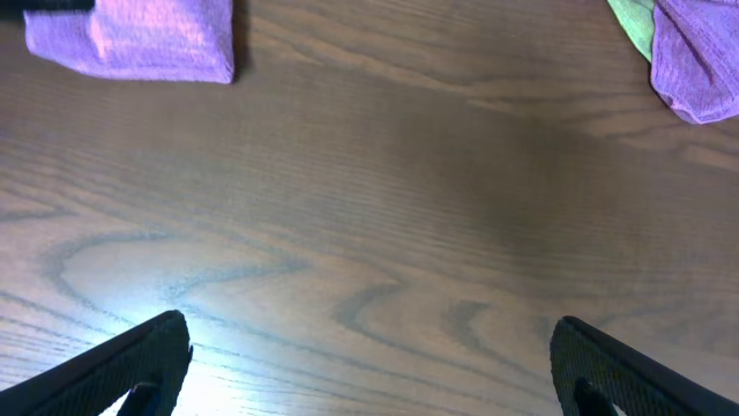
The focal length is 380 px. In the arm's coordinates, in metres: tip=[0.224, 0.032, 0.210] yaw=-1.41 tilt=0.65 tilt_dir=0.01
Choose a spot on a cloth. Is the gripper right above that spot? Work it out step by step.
Cloth: pixel (140, 39)
Spot straight below the gripper: (336, 304)
Offset right in the image: about -0.166 m
Offset up in the image: about 0.209 m
Image right, in the arm's axes = (cos(yaw), sin(yaw)) = (cos(-1.41), sin(-1.41)) = (0.160, -0.987)
Image up, in the arm's axes = (-sin(yaw), cos(yaw)) = (0.987, 0.160)
Move = offset right * image right + offset up * image up = -0.166 * (0.160, -0.987) + 0.209 * (0.987, 0.160) = (0.180, 0.197) m
Target = tip + move = (0.224, 0.032) + (0.180, 0.197) = (0.404, 0.229) m
Length of the move = sqrt(0.180^2 + 0.197^2) = 0.267 m
Lined up (within 0.02 m)? 0.267 >= 0.02, so no
